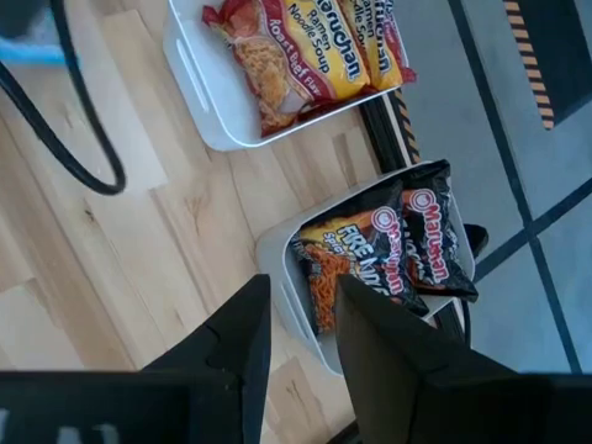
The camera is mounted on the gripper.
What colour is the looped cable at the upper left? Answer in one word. Black
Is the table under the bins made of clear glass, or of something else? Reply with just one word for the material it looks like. Wood
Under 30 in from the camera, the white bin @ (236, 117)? yes
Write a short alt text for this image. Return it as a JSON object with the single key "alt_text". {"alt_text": "A black gripper above a bin of noodle packets on a wooden table, with another bin of noodle packets nearby."}
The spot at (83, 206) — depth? roughly 12.7 in
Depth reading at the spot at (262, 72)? roughly 14.1 in
